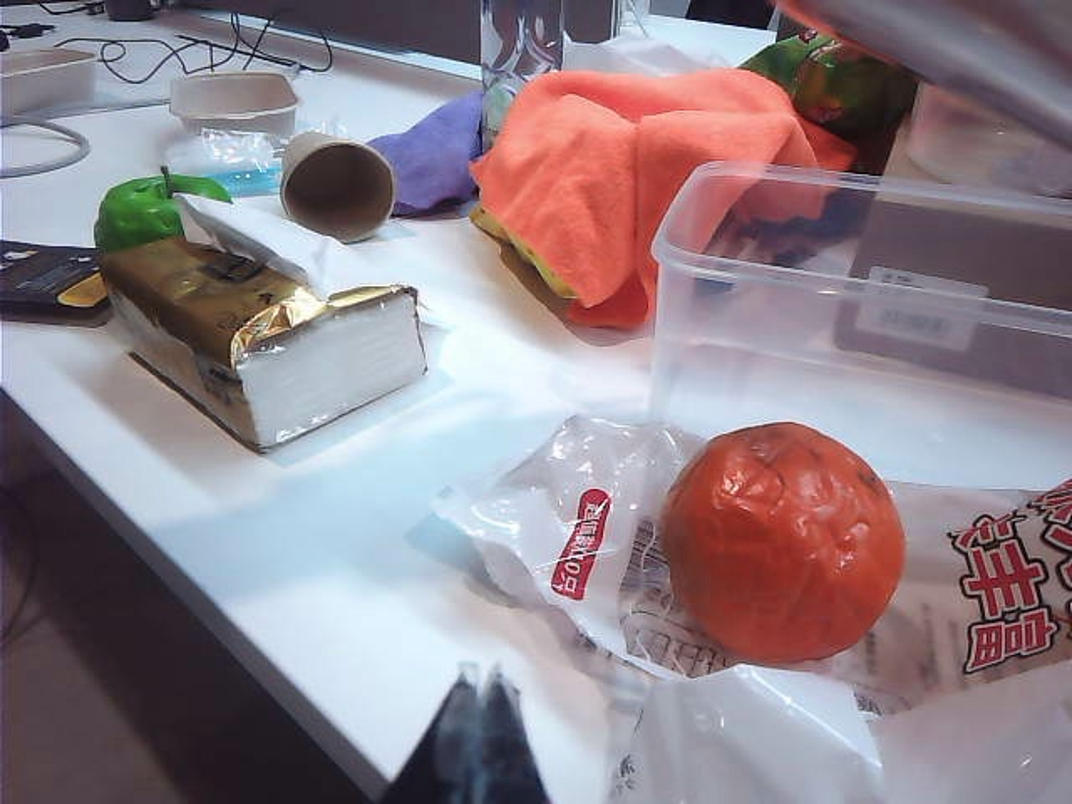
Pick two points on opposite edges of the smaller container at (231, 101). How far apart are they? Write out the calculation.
True size: about 10.7 cm
Edge pixels: (171, 99), (297, 104)
Size in the image = sqrt((297 - 171)^2 + (104 - 99)^2) = 126 px
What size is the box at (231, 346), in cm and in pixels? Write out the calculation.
True size: about 15.3 cm
Edge pixels: (125, 324), (406, 384)
Size in the image = sqrt((406 - 125)^2 + (384 - 324)^2) = 287 px
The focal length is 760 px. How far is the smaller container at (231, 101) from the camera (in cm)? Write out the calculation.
Depth = focal length * true size / size in the image = 760 * 10.7 / 126 = 64.5 cm
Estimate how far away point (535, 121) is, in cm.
50.1
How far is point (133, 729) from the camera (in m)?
0.94
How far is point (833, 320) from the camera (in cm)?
30.3
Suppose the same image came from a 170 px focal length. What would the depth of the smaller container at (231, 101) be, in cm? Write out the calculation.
Depth = focal length * true size / size in the image = 170 * 10.7 / 126 = 14.4 cm
